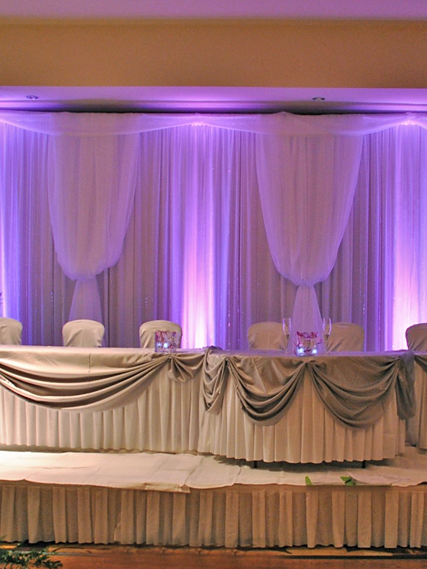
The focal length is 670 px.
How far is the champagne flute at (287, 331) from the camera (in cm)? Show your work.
Edges: (287, 317), (285, 348)
Actual size: about 19.9 cm
Apparent size = sqrt((287 - 285)^2 + (348 - 317)^2) = 31 px
Distance from the camera = focal length * actual size / apparent size = 670 * 19.9 / 31 = 430.1 cm
